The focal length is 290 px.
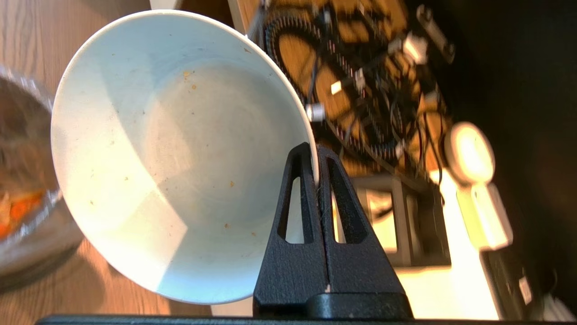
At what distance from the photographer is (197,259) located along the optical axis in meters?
0.170

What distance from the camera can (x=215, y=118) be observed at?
0.173 meters

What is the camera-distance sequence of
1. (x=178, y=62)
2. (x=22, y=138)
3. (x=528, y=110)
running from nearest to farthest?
(x=178, y=62) → (x=22, y=138) → (x=528, y=110)

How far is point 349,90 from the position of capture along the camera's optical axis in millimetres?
389

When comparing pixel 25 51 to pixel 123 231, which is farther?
pixel 25 51

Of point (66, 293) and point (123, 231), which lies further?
point (66, 293)

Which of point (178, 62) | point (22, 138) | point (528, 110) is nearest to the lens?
point (178, 62)

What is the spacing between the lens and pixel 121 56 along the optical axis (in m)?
0.135

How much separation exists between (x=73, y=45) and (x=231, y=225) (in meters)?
0.701

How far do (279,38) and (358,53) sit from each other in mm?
135

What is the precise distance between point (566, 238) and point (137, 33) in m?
0.632

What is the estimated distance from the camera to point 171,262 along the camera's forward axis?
0.540ft

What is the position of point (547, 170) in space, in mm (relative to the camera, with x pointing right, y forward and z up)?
(424, 466, -10)

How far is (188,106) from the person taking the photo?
170 millimetres

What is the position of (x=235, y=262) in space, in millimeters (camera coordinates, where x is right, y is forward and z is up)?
(-31, 169, -57)

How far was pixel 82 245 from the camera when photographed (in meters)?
0.523

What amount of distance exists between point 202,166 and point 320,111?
0.198 m

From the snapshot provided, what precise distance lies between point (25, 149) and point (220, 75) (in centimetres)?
34.3

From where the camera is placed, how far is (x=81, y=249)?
518 mm

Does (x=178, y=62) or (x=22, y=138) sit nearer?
(x=178, y=62)

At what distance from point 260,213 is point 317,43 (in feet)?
0.977

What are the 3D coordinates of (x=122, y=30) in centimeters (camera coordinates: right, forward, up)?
(-7.0, 12.1, 5.6)

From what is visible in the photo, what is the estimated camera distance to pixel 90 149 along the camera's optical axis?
0.508ft
